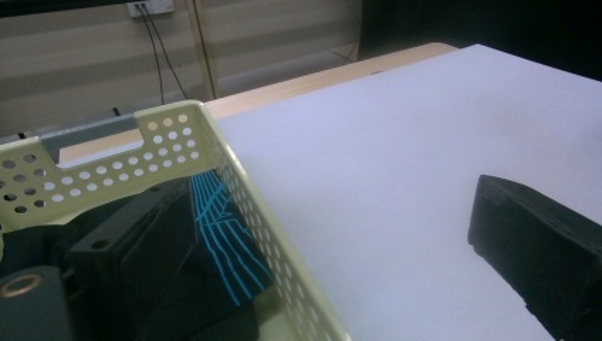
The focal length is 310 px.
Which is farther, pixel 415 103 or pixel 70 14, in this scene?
pixel 70 14

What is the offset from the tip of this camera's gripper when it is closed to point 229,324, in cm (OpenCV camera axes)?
(-5.8, 9.7, 9.2)

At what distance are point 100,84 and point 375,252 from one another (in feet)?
4.427

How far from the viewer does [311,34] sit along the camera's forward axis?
5.447 ft

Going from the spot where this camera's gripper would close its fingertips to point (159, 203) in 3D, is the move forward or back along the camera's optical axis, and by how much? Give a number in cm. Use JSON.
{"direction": "back", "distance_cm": 3.4}

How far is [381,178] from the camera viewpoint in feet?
1.126

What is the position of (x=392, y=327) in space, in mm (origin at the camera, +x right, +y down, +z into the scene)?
(67, 114, 221)

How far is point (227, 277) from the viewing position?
8.25 inches

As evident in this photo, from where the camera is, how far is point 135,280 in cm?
6.5

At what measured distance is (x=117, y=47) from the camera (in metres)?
1.186

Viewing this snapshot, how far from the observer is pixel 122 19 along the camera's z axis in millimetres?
1152

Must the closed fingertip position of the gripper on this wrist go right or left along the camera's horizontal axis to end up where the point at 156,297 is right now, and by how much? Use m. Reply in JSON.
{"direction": "left", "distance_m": 0.045}

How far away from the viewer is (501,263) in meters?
0.082

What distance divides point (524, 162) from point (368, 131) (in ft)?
0.610

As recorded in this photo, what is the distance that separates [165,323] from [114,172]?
0.583 ft

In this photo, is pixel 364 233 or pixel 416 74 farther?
pixel 416 74

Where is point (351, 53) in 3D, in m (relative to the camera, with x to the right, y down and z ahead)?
(0.324, -0.733, 1.930)

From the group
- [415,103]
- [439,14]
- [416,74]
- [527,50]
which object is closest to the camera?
[415,103]

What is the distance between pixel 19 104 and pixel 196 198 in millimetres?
1273

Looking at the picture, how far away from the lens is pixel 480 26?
3.483 feet

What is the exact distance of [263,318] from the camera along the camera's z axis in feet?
0.717

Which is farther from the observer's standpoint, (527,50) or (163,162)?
(527,50)

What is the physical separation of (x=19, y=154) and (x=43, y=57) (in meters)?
1.125

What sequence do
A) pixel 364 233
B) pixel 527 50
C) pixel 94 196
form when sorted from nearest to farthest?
pixel 364 233
pixel 94 196
pixel 527 50

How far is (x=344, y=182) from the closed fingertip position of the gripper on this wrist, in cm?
23.0

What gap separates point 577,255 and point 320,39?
1804 millimetres

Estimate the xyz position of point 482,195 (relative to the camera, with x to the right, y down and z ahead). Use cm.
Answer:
(5.3, 0.7, 8.8)
